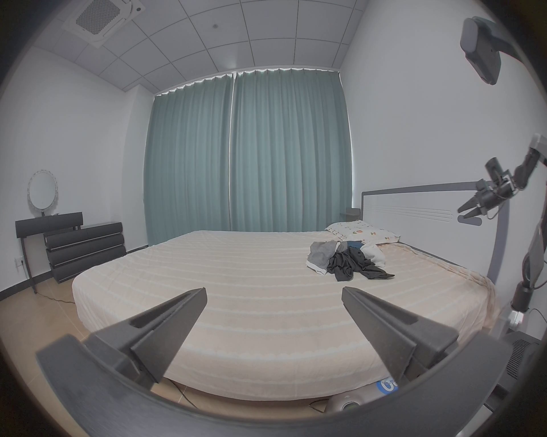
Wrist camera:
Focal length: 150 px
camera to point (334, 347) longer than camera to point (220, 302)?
nope
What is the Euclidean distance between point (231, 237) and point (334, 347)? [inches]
49.8
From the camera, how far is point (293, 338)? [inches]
12.1
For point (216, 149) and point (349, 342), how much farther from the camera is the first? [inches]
64.8
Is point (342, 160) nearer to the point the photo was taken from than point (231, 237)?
nope
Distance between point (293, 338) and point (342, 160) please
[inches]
83.4
